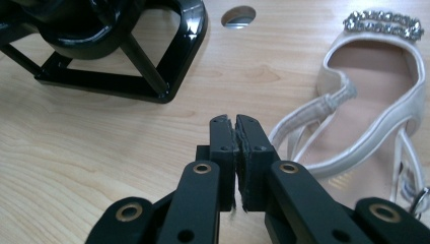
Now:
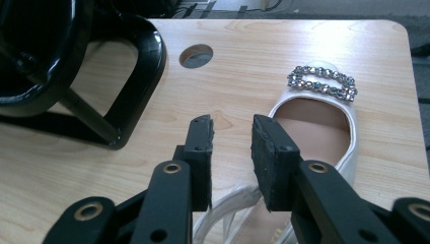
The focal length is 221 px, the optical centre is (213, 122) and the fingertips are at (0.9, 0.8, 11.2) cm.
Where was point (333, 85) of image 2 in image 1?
[396, 25]
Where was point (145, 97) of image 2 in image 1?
[190, 55]
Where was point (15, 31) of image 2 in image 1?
out of view
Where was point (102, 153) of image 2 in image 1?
[152, 106]
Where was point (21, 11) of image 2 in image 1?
out of view
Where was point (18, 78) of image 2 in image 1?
[89, 21]
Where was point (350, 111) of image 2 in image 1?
[417, 49]
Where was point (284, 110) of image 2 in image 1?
[340, 54]
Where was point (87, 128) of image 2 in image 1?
[140, 78]
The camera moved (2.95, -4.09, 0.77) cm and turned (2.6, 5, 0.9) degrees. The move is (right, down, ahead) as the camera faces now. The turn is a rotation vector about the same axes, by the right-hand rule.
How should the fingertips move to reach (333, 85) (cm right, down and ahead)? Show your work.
In image 1: (396, 25)
Lens distortion: small
With the camera's turn undone = (396, 25) rotated by (-2.6, -5, -0.9) degrees = (361, 40)
Disparity in y = 40 - 85 = -45 px
Pixels from centre = 40 - 122 = -82 px
Depth = (focal length * move down - pixels from centre * move ahead) / disparity = (221 * (-4.09) - (-82) * 0.77) / (-45) = (-903.89 - (-63.14)) / (-45) = -840.75 / (-45) = 18.7 cm
Right of the camera = (x - centre x) * depth / focal length = (333 - 213) * 18.7 / 221 = 10.2 cm
Down from the camera = (y - centre y) * depth / focal length = (85 - 122) * 18.7 / 221 = -3.1 cm
From the fingertips = (right, down, depth) - fingertips = (10.2, -3.1, 18.7) - (0.9, 0.8, 11.2) = (9.3, -3.9, 7.5) cm
Between the fingers? no
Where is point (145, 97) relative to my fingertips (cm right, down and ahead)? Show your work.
In image 1: (190, 55)
Lens distortion: small
With the camera's turn undone = (190, 55) rotated by (-2.6, -5, -0.9) degrees = (170, 66)
Disparity in y = 66 - 97 = -31 px
Pixels from centre = 66 - 122 = -56 px
Depth = (focal length * move down - pixels from centre * move ahead) / disparity = (221 * (-4.09) - (-56) * 0.77) / (-31) = (-903.89 - (-43.12)) / (-31) = -860.77 / (-31) = 27.8 cm
Right of the camera = (x - centre x) * depth / focal length = (145 - 213) * 27.8 / 221 = -8.6 cm
Down from the camera = (y - centre y) * depth / focal length = (97 - 122) * 27.8 / 221 = -3.1 cm
From the fingertips = (right, down, depth) - fingertips = (-8.6, -3.1, 27.8) - (0.9, 0.8, 11.2) = (-9.5, -3.9, 16.6) cm
Between the fingers? no
